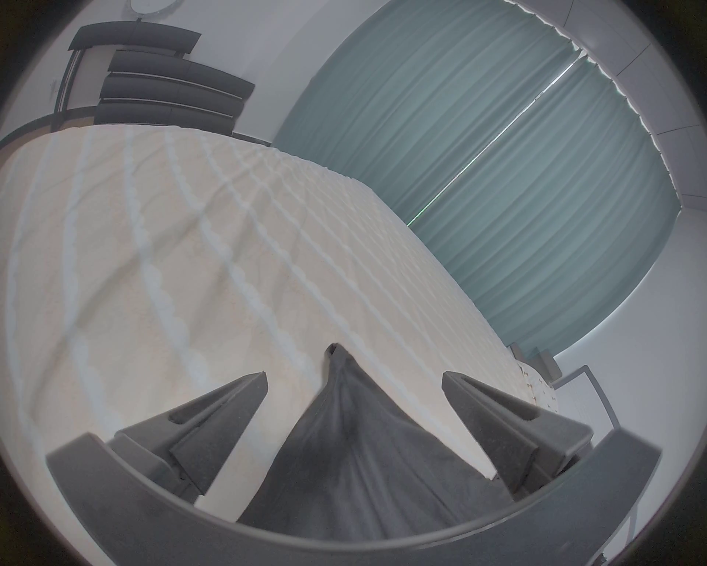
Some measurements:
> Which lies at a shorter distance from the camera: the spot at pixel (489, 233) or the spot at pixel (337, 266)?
The spot at pixel (337, 266)
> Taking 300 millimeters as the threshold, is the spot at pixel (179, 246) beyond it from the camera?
No
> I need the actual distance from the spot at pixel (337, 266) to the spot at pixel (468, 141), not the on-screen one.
Around 1385 millimeters
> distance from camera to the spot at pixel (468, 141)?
Around 971 millimeters
